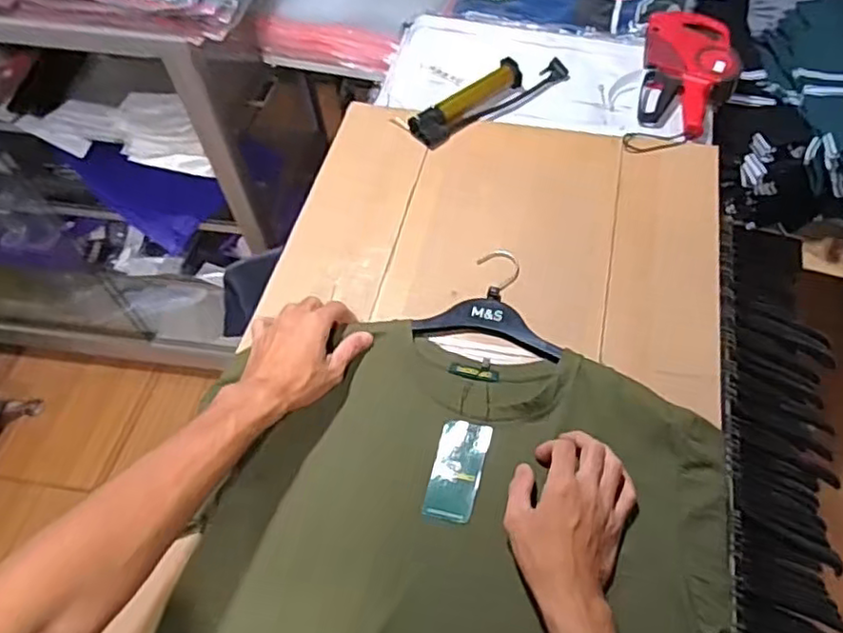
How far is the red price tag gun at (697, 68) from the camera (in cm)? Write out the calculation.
Edge pixels: (689, 12), (689, 142)
True size ≈ 18.8 cm
Size in the image = 142 − 12 = 130 px
Focal length ≈ 650 px
Depth = focal length × true size ÷ size in the image = 650 × 18.8 ÷ 130 = 94.0 cm
